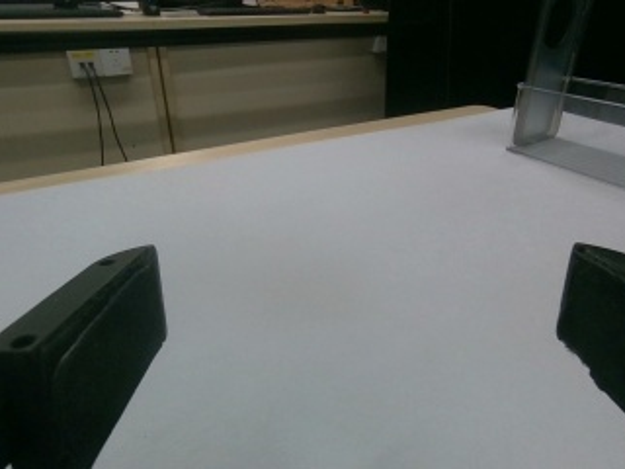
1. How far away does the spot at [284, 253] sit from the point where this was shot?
Somewhere near 29.8 cm.
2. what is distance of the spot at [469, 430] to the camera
17.8 cm from the camera.
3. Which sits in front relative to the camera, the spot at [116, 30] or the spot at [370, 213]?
That's the spot at [370, 213].
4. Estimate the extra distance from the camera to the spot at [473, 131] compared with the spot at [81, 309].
My estimate is 48.0 cm.
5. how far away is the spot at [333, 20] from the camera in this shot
That's 128.4 cm.
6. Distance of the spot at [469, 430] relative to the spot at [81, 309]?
I get 16.8 cm.
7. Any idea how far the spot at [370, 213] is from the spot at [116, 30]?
Looks like 111.1 cm.
